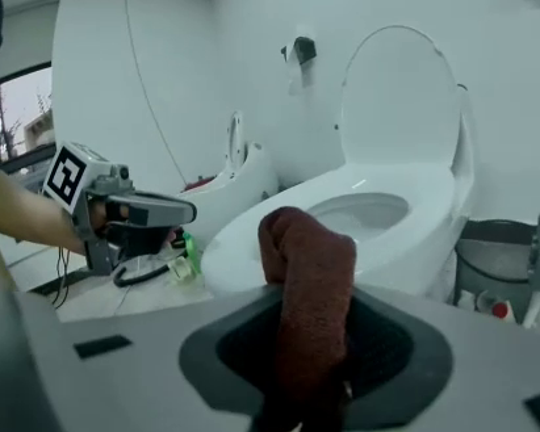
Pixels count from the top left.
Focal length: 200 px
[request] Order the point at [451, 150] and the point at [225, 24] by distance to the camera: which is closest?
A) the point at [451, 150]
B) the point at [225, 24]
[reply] A
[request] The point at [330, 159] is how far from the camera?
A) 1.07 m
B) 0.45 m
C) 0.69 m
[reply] A
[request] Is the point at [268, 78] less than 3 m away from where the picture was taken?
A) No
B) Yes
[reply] B
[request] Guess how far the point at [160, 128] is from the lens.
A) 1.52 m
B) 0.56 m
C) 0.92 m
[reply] A
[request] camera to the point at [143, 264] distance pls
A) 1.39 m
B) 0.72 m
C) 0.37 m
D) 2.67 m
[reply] A
